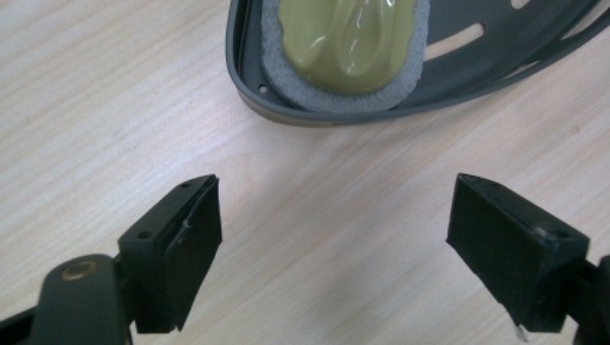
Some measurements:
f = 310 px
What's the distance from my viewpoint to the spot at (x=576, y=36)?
15.1 centimetres

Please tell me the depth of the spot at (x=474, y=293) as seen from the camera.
18.8 centimetres

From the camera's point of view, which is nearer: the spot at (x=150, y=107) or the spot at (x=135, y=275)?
The spot at (x=135, y=275)

